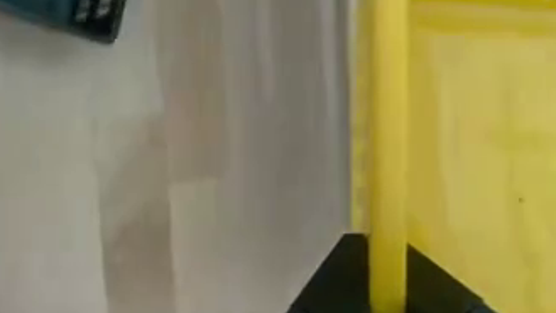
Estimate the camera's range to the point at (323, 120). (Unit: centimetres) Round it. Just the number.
47
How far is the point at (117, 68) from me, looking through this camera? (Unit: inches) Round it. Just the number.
14
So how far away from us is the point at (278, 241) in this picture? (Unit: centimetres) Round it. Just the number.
44
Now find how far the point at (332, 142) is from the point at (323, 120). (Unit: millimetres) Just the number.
21
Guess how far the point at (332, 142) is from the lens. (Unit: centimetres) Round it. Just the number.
47
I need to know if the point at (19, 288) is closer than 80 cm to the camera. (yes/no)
Yes
